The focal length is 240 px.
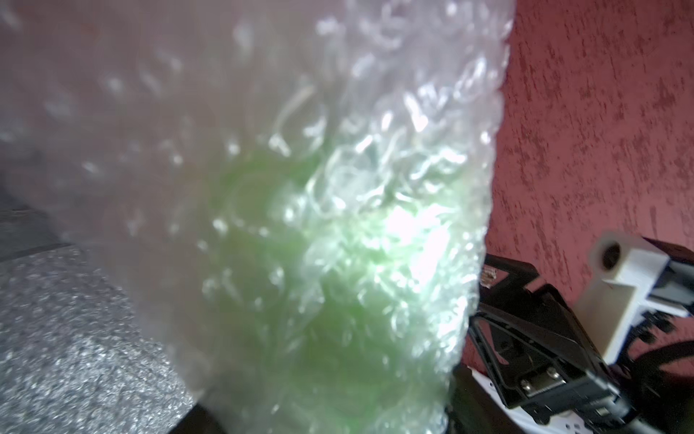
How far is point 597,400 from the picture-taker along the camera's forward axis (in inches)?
6.52

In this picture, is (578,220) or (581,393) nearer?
(581,393)

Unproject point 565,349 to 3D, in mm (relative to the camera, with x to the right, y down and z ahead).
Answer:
(151, 86, 165)

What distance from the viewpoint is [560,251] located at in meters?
0.552

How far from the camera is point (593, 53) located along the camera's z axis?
1.512 ft

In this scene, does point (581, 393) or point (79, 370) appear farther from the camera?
point (79, 370)

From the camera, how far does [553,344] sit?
0.548 ft

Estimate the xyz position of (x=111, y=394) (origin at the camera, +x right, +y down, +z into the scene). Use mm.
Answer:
(-214, 155, 223)

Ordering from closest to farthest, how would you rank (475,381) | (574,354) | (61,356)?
(475,381) → (574,354) → (61,356)

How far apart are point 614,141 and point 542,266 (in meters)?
0.274

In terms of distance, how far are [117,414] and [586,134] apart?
32.07 inches

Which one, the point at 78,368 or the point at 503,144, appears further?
the point at 503,144

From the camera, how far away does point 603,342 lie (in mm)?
184

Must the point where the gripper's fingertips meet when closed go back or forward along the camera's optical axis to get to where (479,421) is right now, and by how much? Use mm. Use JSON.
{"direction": "back", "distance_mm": 35}

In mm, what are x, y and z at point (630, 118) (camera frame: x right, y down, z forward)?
(531, -168, 451)

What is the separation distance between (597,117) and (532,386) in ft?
1.812

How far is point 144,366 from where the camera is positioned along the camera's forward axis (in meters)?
0.241

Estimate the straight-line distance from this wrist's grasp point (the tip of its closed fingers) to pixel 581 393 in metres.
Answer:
0.184

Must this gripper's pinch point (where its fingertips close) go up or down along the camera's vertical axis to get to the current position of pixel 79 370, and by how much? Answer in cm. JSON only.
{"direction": "down", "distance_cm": 7.6}

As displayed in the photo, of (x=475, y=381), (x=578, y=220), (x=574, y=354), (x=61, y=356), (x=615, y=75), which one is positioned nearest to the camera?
(x=475, y=381)

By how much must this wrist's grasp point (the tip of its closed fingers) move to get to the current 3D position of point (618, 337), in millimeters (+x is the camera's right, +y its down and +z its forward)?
(200, 33, 82)

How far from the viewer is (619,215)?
0.484 m

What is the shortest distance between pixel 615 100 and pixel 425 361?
66.8cm

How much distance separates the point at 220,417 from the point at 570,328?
24.1cm

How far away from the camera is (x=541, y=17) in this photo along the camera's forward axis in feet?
1.619

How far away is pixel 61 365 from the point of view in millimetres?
205

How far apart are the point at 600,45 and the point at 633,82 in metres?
0.087
